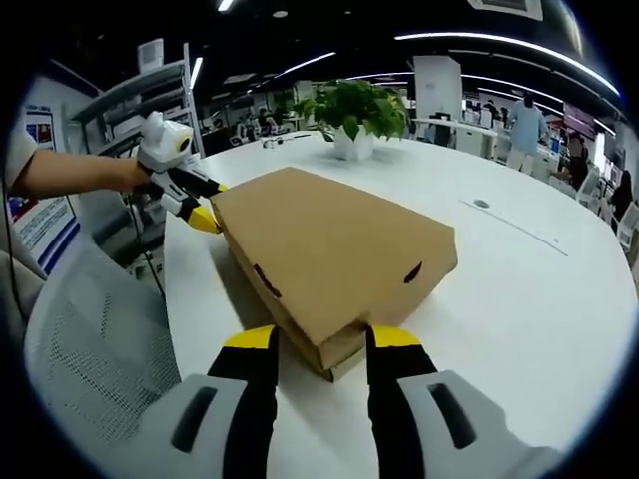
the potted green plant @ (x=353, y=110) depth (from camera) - 21.7 inches.
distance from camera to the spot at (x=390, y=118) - 21.7 inches.
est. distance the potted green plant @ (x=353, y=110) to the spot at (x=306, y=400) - 26.5 inches.
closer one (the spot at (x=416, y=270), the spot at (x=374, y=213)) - The spot at (x=416, y=270).
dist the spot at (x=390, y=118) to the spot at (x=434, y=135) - 166.8 inches.
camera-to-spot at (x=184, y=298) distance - 9.7 inches.
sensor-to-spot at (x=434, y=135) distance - 144.4 inches.
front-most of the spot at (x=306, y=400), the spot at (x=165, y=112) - The spot at (x=306, y=400).
